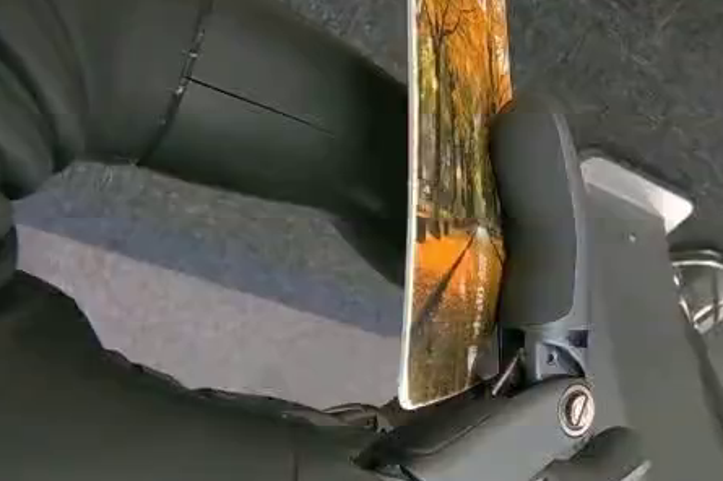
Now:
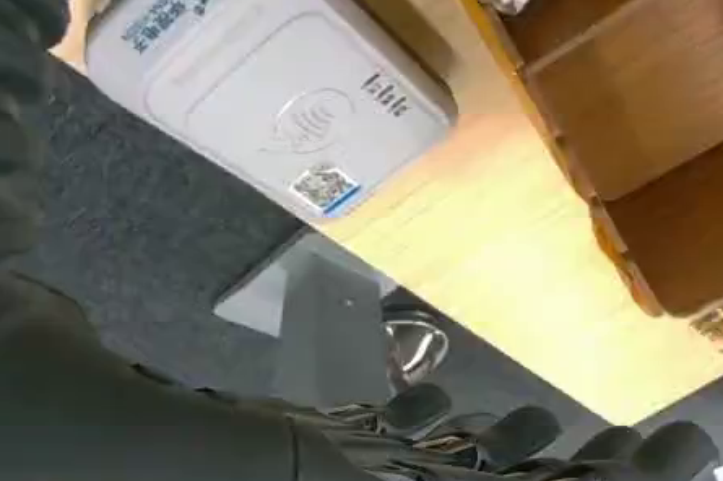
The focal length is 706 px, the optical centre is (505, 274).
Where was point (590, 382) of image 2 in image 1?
out of view
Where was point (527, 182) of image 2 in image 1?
out of view
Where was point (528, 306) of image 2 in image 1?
out of view
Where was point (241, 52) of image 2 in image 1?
out of view
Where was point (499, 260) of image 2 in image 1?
out of view
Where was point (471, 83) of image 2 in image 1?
out of view
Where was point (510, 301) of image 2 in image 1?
out of view
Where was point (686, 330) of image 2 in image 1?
out of view
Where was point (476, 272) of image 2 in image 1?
out of view
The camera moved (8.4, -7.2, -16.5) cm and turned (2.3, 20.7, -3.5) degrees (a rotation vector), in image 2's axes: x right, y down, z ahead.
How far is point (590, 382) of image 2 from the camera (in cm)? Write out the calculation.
In image 1: out of view, so can't triangulate
Depth by eye ~ 61.1 cm
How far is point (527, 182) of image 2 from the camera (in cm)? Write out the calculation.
In image 1: out of view, so can't triangulate
Depth by eye ~ 39.2 cm
